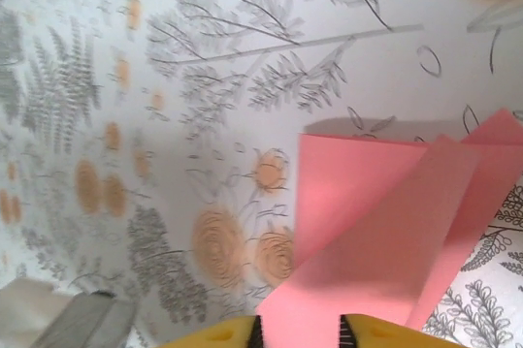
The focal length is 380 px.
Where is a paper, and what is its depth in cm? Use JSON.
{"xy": [394, 214], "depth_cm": 12.1}
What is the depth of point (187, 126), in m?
0.196
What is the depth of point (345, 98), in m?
0.137
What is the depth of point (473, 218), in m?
0.112
